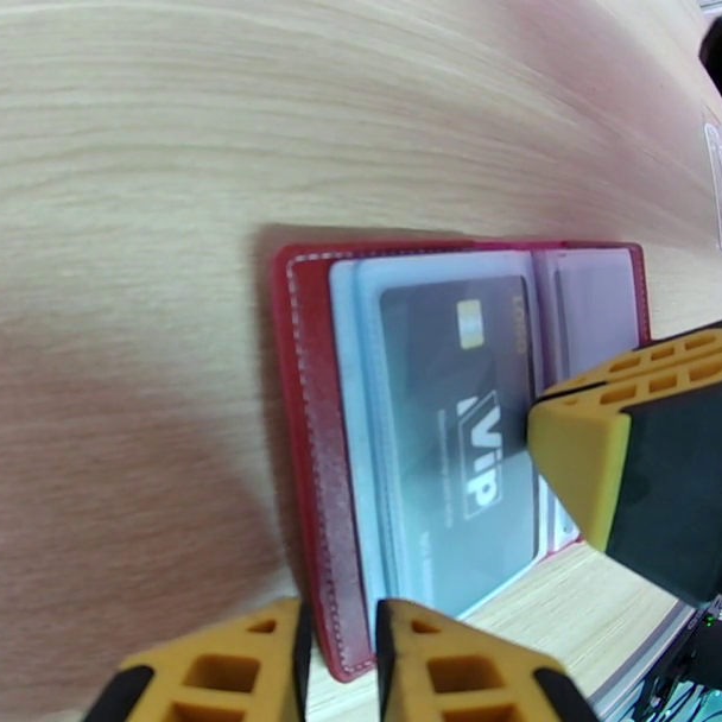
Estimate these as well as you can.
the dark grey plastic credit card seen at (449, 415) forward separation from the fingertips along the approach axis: 3.8 cm
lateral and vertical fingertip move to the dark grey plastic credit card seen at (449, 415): right: 2.4 cm; up: 2.3 cm
